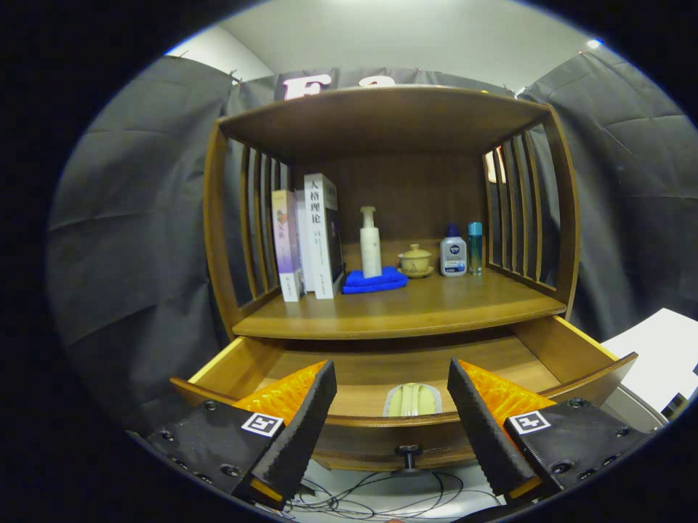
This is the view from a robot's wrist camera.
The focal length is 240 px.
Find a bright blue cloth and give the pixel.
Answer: [374, 282]
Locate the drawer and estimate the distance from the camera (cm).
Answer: [403, 363], 37 cm
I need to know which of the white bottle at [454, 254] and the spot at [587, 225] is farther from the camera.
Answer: The spot at [587, 225] is the more distant one.
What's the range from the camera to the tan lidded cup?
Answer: Roughly 53 cm from the viewpoint.
